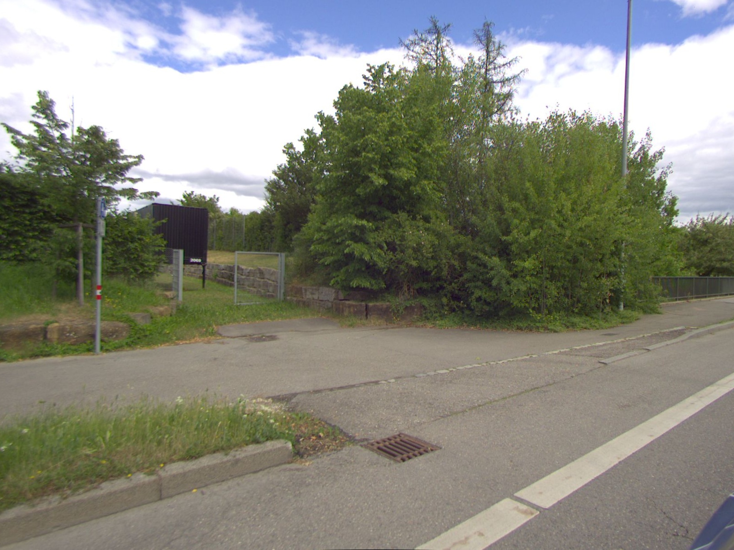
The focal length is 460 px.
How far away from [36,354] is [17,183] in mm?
5566

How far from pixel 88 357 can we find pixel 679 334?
12457 millimetres

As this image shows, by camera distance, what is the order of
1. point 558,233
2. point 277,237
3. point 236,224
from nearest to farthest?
point 558,233
point 277,237
point 236,224

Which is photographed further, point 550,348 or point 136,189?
point 136,189

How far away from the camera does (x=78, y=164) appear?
9.99 m

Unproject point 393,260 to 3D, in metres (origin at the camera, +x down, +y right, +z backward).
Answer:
(-0.45, 0.87, -14.54)

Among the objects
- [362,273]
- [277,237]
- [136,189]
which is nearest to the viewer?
[136,189]

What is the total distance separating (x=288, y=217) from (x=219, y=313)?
1587 cm

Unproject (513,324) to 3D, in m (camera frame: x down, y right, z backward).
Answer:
(1.35, 4.18, -12.91)

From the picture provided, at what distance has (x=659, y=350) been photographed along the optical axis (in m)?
8.55

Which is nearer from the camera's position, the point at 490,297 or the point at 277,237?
the point at 490,297

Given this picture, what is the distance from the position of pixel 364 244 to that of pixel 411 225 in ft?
5.41

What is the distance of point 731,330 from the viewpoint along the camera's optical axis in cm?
1148

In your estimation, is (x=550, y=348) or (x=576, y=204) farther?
(x=576, y=204)

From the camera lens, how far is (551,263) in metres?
12.8

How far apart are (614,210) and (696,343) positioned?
4298mm

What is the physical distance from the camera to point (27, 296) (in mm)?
9989

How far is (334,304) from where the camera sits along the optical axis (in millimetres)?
14476

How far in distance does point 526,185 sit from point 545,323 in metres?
3.74

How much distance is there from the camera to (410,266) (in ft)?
46.3

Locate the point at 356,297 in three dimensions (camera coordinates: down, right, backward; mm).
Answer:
(675, -321, -14286)

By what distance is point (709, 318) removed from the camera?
13.0 metres

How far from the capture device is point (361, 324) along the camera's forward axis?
13.1 metres
